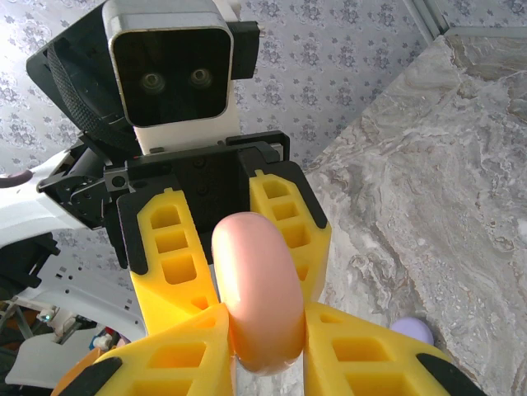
* **width of the case in scene (centimeters):** 2
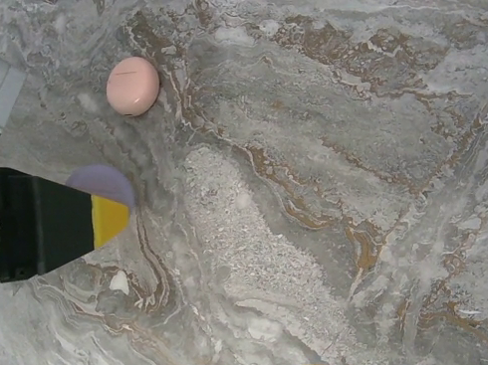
* **width of the pink earbud in scene (centimeters):** 5
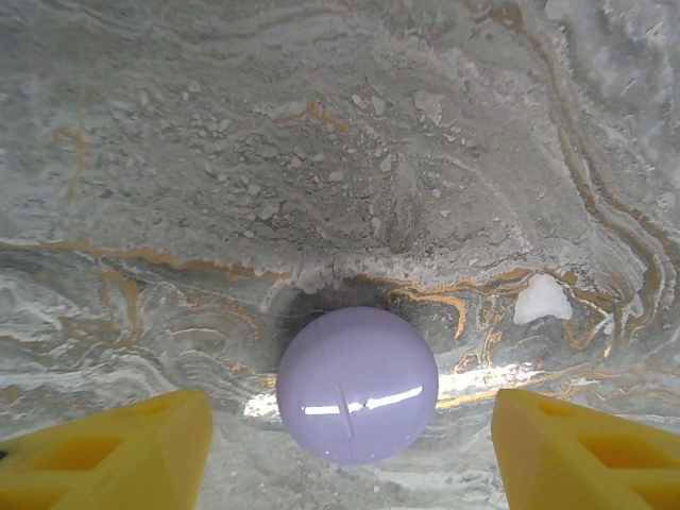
* **width of the lilac round case in scene (centimeters):** 5
